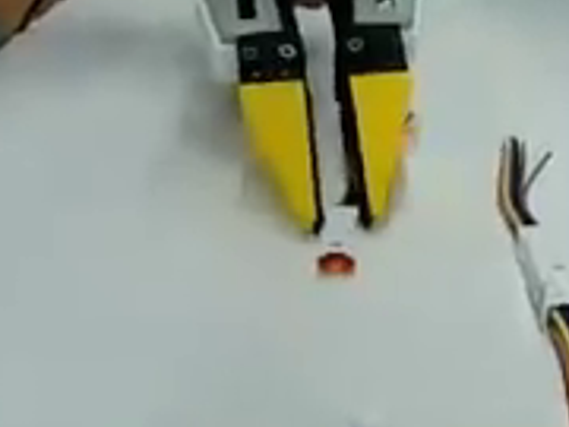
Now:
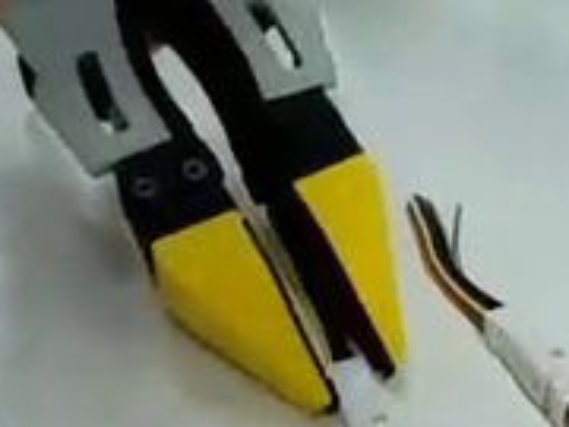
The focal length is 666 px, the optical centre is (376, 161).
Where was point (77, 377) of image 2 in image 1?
[189, 210]
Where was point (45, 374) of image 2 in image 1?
[166, 204]
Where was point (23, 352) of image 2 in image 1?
[155, 187]
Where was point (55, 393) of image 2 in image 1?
[167, 216]
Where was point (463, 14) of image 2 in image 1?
out of view
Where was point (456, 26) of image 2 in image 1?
out of view
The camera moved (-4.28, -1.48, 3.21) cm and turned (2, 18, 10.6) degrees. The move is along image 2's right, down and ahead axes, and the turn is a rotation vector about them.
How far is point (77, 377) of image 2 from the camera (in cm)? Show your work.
Same point in image 1: (189, 210)
Lens distortion: too large to triangulate
Estimated depth ≈ 14.7 cm
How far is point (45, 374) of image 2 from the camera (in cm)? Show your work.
Same point in image 1: (166, 204)
Lens distortion: too large to triangulate
Estimated depth ≈ 14.7 cm
